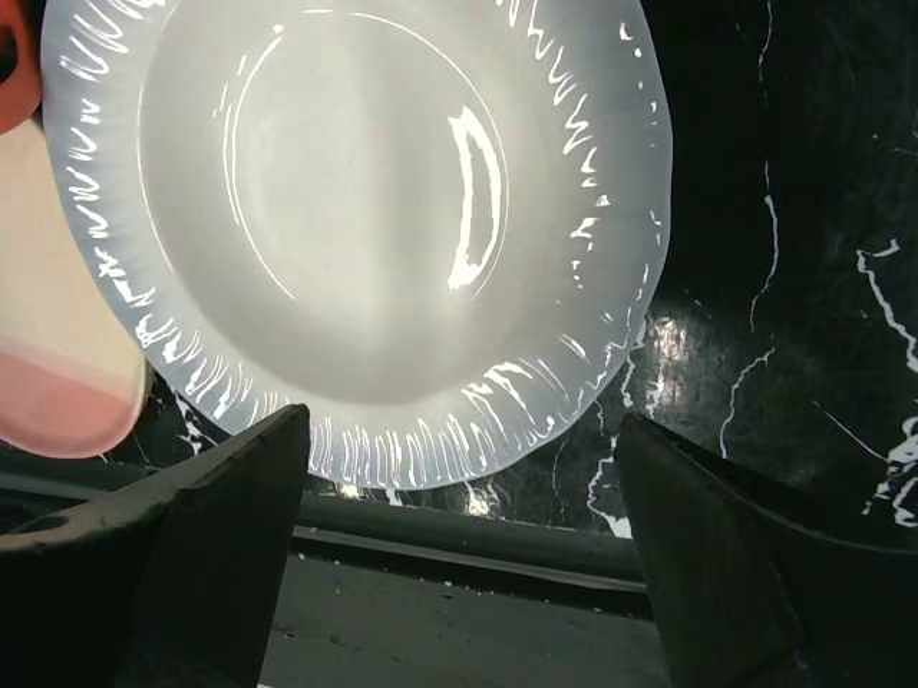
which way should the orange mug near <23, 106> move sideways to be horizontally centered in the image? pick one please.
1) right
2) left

1) right

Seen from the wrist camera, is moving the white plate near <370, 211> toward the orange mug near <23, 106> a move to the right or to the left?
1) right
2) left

2) left

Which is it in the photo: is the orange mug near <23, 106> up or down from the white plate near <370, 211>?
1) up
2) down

1) up

